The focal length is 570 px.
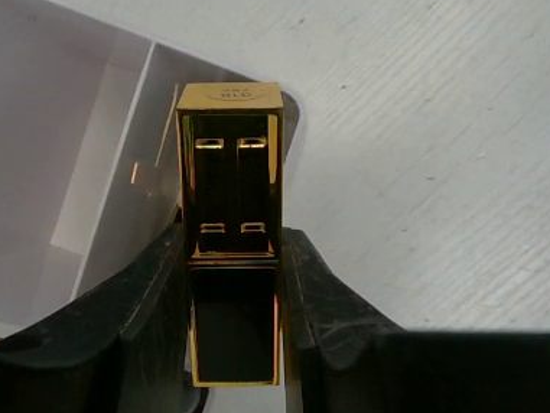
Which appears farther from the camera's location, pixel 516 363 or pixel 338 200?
pixel 338 200

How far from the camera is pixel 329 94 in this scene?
0.815 feet

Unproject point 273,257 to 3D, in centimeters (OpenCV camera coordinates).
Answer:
(0.0, 1.2, 13.4)

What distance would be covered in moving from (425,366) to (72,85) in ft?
0.715

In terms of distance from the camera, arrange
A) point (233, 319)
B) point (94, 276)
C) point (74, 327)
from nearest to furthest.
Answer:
point (74, 327) → point (233, 319) → point (94, 276)

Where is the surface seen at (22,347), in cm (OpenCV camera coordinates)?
(-3.2, 1.8, 7.2)

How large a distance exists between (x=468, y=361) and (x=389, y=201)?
0.220m

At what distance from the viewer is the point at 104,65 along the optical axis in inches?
9.71

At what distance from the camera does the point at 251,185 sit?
13.0cm

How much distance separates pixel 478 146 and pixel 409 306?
0.076 m

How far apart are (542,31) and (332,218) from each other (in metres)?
0.120

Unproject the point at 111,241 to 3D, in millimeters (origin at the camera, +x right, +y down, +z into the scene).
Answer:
(-51, 11, 178)

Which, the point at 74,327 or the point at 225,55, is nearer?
the point at 74,327

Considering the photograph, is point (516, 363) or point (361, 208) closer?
point (516, 363)

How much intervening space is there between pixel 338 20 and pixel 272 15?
0.097ft

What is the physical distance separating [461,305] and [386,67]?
109 millimetres

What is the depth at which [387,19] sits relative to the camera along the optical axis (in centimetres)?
24.4

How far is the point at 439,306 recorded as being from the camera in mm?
252

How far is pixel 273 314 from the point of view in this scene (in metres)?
0.137

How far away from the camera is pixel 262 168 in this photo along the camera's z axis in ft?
0.420

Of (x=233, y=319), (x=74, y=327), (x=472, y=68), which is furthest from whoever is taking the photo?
(x=472, y=68)

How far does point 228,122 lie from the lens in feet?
0.405

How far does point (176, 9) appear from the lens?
9.87 inches
